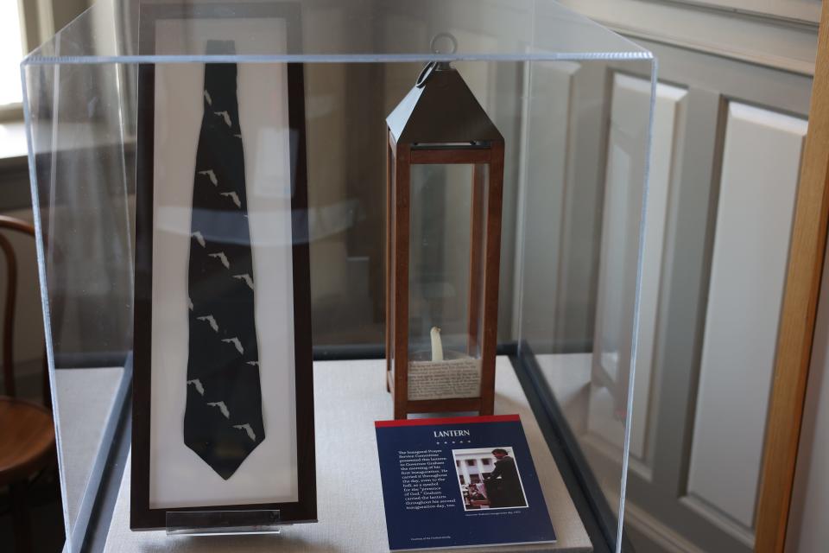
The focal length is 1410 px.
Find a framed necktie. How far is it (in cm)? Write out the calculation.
Pixel: (221, 280)
Edges: (221, 8), (221, 509)
Apparent span = 509 - 8 = 501 px
Real span ≈ 54.9 cm
Depth = focal length · real span / apparent span = 1410 · 54.9 / 501 = 154.5 cm
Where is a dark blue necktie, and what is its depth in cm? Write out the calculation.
Pixel: (222, 286)
Edges: (218, 41), (225, 476)
Apparent span = √((225 - 218)² + (476 - 41)²) = 435 px
Real span ≈ 47.7 cm
Depth = focal length · real span / apparent span = 1410 · 47.7 / 435 = 154.6 cm
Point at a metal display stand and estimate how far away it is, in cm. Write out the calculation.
Pixel: (222, 522)
Edges: (167, 523), (279, 522)
Apparent span = √((279 - 167)² + (523 - 522)²) = 112 px
Real span ≈ 12.6 cm
Depth = focal length · real span / apparent span = 1410 · 12.6 / 112 = 158.6 cm
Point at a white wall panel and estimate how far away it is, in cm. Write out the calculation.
Pixel: (743, 306)
Edges: (722, 510), (763, 109)
Apparent span = √((763 - 722)² + (510 - 109)²) = 403 px
Real span ≈ 58.3 cm
Depth = focal length · real span / apparent span = 1410 · 58.3 / 403 = 204.0 cm
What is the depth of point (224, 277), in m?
1.544
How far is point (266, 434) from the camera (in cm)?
158.7
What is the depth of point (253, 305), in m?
1.556
